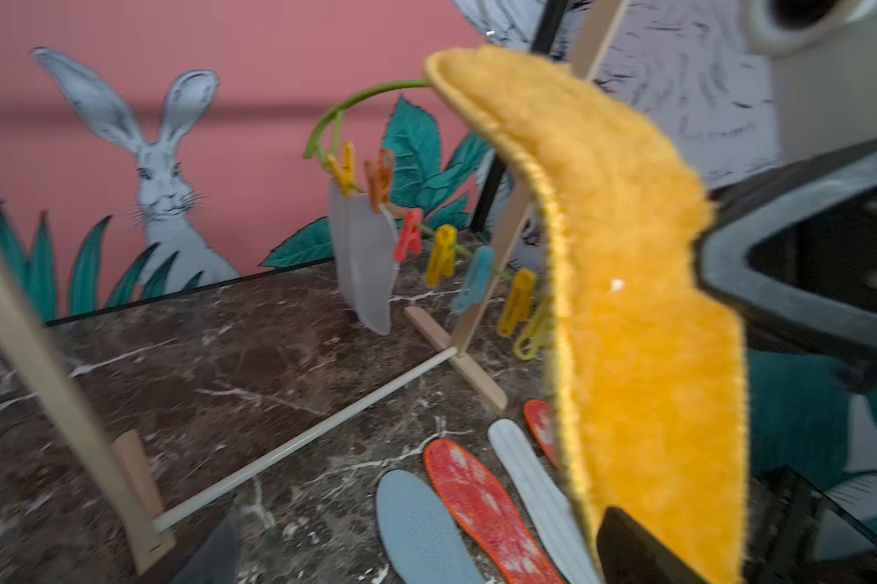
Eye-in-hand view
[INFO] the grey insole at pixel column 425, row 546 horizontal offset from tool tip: right: 1.2 centimeters
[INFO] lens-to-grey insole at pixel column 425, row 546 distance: 39.4 centimeters
